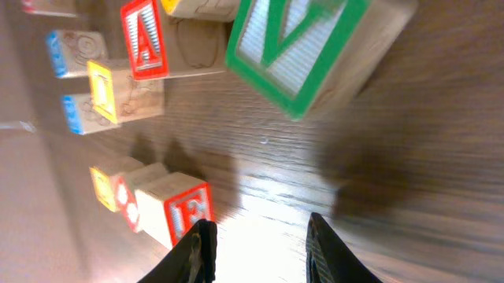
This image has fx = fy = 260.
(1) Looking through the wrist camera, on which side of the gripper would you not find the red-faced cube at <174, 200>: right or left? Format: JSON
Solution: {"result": "right"}
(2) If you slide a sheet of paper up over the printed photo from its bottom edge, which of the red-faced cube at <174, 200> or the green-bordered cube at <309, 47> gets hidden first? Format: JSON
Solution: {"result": "the red-faced cube"}
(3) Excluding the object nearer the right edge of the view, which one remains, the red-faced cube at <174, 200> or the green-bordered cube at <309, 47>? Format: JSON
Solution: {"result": "the red-faced cube"}
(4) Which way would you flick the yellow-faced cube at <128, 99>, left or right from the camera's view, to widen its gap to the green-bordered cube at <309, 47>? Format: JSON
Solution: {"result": "left"}
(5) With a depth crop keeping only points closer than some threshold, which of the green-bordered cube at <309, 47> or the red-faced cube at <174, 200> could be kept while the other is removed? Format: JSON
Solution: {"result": "the green-bordered cube"}
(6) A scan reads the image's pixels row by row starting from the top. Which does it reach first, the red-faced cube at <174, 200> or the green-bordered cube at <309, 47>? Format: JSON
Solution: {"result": "the green-bordered cube"}
